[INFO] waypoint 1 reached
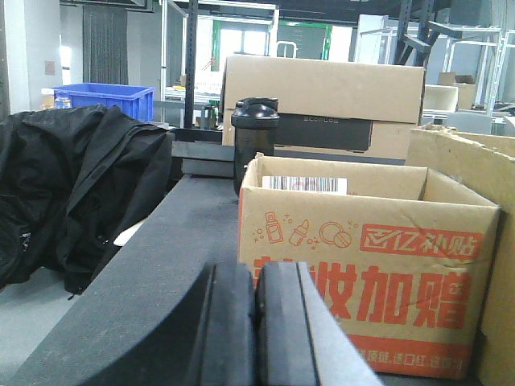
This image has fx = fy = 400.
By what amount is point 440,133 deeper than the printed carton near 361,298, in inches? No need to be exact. 4 inches
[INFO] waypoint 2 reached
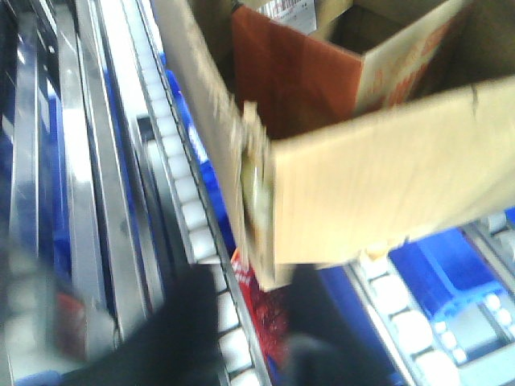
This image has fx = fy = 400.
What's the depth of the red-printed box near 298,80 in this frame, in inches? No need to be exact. 14 inches
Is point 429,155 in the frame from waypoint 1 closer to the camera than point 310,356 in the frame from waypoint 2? No
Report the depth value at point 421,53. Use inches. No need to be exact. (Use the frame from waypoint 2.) 13 inches
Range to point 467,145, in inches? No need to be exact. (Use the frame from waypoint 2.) 9 inches
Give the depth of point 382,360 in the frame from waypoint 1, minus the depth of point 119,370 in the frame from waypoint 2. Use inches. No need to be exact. 10 inches
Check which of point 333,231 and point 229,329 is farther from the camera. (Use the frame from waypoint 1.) Point 333,231
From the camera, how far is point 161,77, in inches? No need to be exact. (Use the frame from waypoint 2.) 24 inches
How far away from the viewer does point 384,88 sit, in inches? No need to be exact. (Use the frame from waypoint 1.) 34 inches
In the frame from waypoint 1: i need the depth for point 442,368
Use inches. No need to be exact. 13 inches
